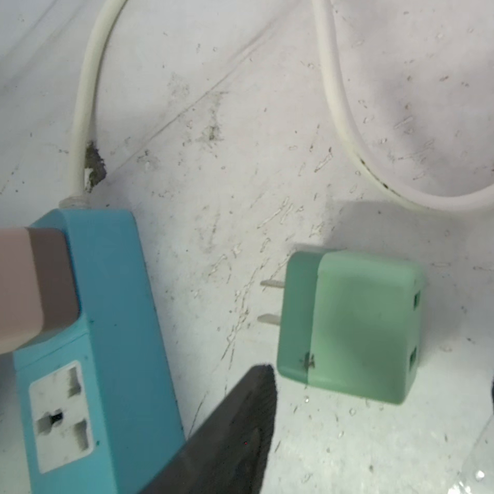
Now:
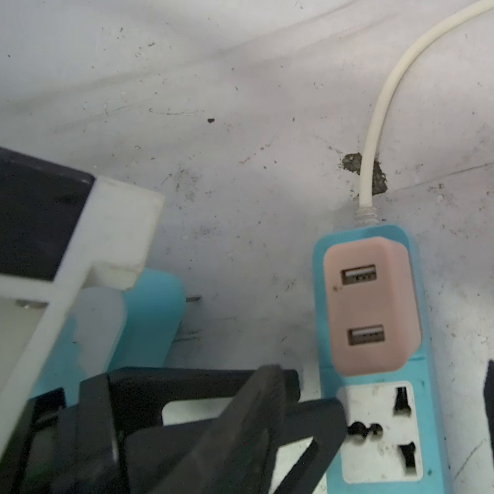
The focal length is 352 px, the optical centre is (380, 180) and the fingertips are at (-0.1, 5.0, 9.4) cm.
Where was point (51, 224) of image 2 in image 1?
out of view
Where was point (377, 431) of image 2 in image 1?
[61, 416]
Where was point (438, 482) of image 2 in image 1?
[105, 450]
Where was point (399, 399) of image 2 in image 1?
[72, 379]
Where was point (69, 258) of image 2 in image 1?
out of view
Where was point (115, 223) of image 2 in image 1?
out of view
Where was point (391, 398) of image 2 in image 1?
[66, 381]
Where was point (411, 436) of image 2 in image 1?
[83, 412]
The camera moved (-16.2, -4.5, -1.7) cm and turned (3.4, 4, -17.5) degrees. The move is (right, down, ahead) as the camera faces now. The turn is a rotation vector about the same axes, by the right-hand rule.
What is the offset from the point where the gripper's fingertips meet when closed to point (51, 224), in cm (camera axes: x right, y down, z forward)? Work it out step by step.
In image 1: out of view, so can't triangulate
Estimated depth ≈ 9.9 cm
Right of the camera = (x - centre x) × depth / focal length = (51 - 380) × 9.9 / 352 = -9.3 cm
Down from the camera = (y - centre y) × depth / focal length = (224 - 180) × 9.9 / 352 = 1.2 cm
Offset = (right, down, depth) - fingertips = (-9.3, 1.2, 9.9) - (-0.1, 5.0, 9.4) = (-9.2, -3.8, 0.5) cm
Between the fingers? no
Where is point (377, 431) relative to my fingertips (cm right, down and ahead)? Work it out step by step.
In image 1: (61, 416)
Lens distortion: small
With the camera's turn undone = (61, 416) rotated by (-3.4, -4, 17.5) degrees = (-68, 342)
Disparity in x = -68 - 377 = -445 px
Pixels from centre = -68 - 380 = -448 px
Depth = (focal length × move right - pixels from centre × move ahead) / disparity = (352 × (-16.2) - (-448) × (-1.7)) / (-445) = (-5702.4 - 761.6) / (-445) = -6464 / (-445) = 14.5 cm
Right of the camera ≈ -0.1 cm
Down from the camera ≈ 9.7 cm
Offset = (right, down, depth) - fingertips = (-0.1, 9.7, 14.5) - (-0.1, 5.0, 9.4) = (0.0, 4.7, 5.1) cm
Between the fingers? no
